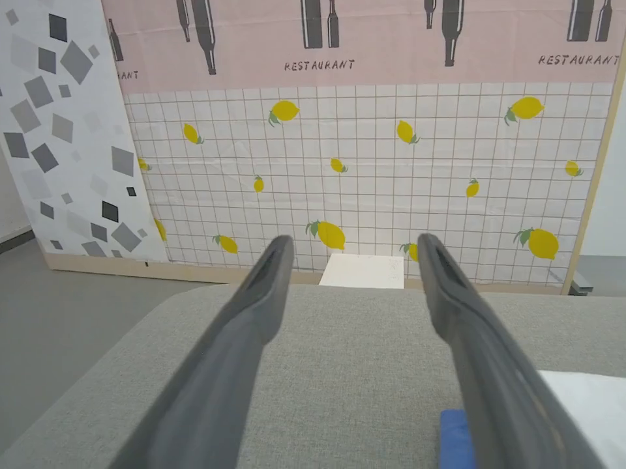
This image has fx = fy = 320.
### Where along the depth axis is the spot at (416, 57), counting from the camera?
0.722 m

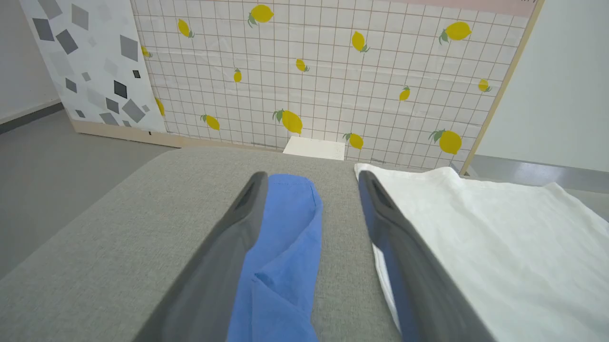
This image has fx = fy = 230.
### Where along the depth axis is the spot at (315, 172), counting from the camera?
0.382 m

